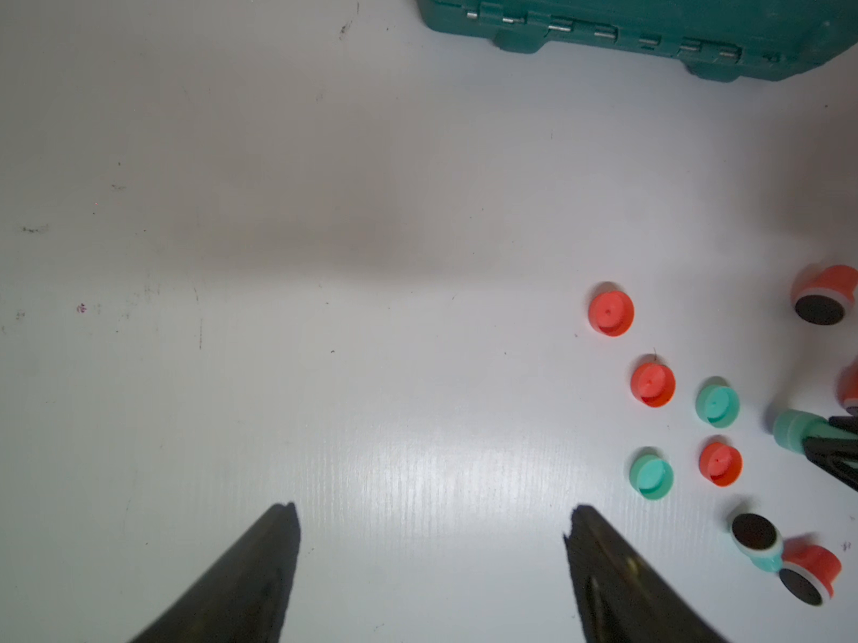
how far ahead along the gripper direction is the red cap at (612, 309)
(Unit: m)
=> 0.141
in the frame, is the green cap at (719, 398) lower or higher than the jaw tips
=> higher
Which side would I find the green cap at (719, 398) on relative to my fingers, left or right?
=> right
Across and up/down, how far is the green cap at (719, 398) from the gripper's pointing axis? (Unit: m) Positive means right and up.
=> 0.192, -0.065
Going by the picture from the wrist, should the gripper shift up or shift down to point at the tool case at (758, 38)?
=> up
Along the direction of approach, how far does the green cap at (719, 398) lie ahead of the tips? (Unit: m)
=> 0.131
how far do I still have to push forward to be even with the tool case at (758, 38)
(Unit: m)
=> 0.165
